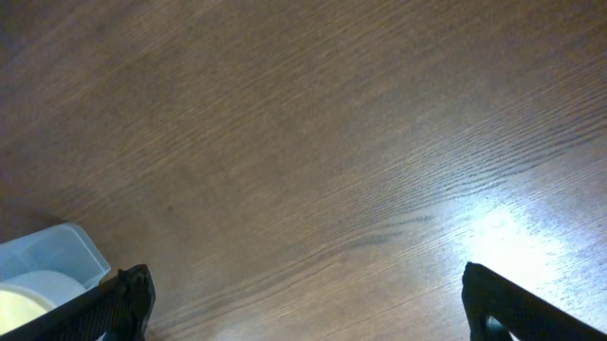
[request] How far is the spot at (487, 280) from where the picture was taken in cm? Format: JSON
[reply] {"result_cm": 7.9}
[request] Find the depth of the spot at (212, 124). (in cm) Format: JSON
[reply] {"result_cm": 29.6}
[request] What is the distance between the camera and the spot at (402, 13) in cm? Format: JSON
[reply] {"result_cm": 26.7}
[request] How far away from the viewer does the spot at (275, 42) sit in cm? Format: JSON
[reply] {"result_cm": 27.8}
